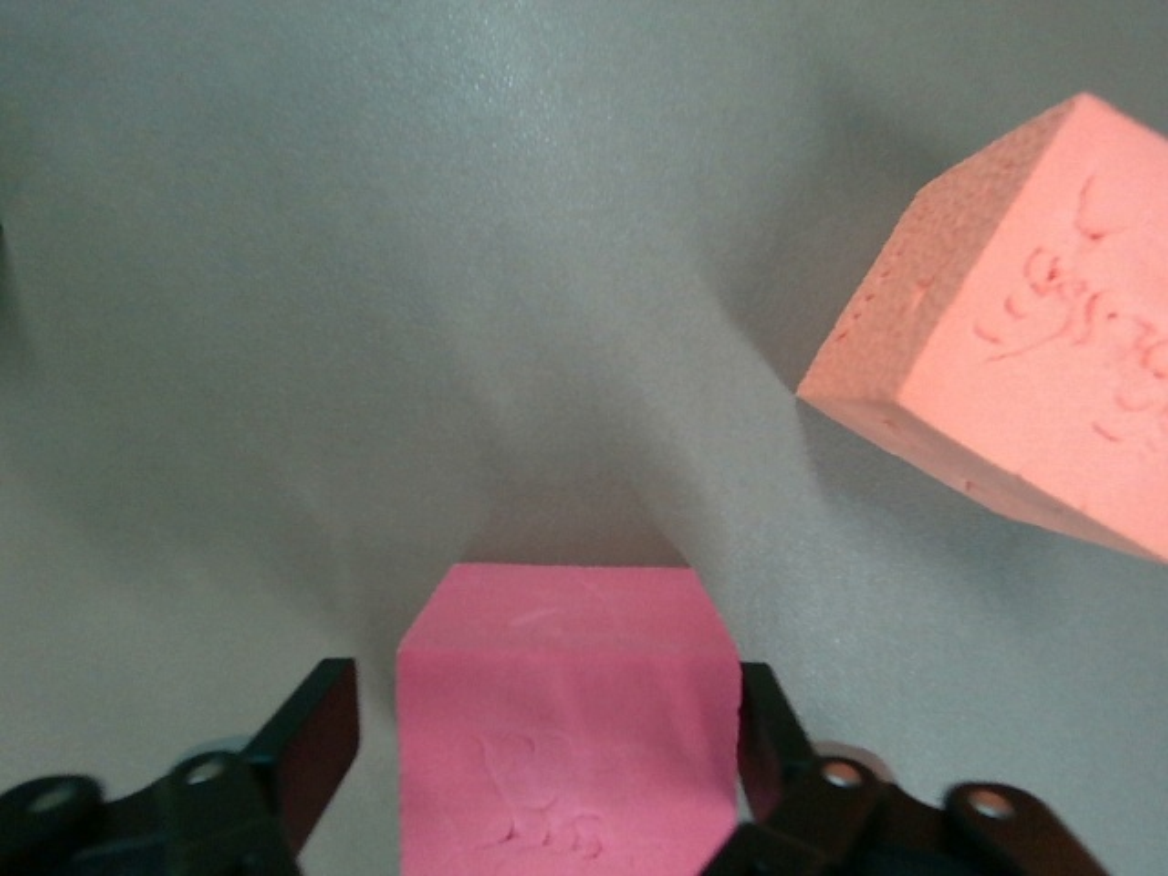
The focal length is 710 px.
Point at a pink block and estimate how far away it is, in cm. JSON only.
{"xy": [570, 694], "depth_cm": 12.4}
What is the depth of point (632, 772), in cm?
12.5
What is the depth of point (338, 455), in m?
0.18
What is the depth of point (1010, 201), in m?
0.12
